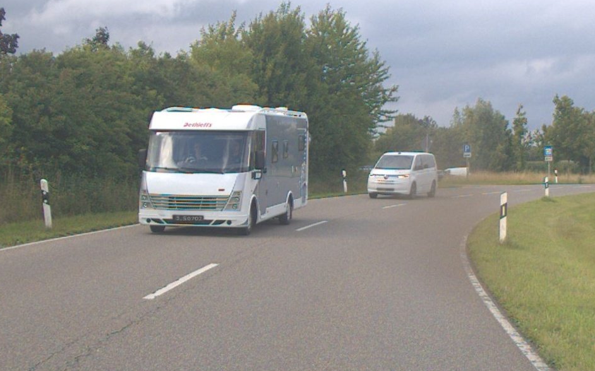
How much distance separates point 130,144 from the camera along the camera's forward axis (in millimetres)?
32656

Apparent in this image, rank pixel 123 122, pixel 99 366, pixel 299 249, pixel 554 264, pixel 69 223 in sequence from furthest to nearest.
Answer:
pixel 123 122, pixel 69 223, pixel 299 249, pixel 554 264, pixel 99 366

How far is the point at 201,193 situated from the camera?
21.4m

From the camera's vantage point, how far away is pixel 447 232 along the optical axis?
23.4 m

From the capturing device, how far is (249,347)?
853 cm

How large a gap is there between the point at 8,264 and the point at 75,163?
1576 cm

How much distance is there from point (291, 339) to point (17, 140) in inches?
783

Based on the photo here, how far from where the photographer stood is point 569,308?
34.7 ft

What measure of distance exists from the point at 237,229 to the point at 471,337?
45.0 feet

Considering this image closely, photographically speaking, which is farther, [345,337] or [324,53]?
[324,53]

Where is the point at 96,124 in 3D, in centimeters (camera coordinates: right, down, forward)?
(-566, -165, 2896)

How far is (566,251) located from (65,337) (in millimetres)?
12836

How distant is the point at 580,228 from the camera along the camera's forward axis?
26065 millimetres

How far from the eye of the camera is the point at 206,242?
61.8 feet

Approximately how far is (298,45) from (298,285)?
40160 millimetres

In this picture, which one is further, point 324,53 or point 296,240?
point 324,53

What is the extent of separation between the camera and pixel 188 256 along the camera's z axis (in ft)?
52.4

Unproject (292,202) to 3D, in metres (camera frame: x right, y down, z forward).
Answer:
(-0.12, 0.40, 25.08)

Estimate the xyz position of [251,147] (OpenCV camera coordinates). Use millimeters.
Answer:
(-1039, -817, 23243)

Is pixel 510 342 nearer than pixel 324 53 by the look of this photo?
Yes

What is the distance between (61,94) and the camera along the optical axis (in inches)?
1114

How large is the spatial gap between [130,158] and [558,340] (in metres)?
26.0

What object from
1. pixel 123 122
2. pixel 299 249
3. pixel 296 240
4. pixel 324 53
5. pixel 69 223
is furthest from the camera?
pixel 324 53
